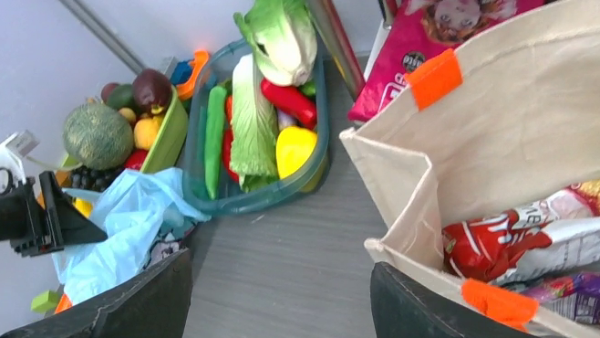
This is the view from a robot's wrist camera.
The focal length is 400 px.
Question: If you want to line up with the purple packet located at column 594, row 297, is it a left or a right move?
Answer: right

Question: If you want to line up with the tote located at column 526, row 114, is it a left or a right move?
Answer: right

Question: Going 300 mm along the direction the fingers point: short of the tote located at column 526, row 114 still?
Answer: nope

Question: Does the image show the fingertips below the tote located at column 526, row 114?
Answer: yep

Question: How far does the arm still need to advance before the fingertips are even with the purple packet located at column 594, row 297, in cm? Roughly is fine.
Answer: 6 cm

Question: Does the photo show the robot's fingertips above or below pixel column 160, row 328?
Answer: above

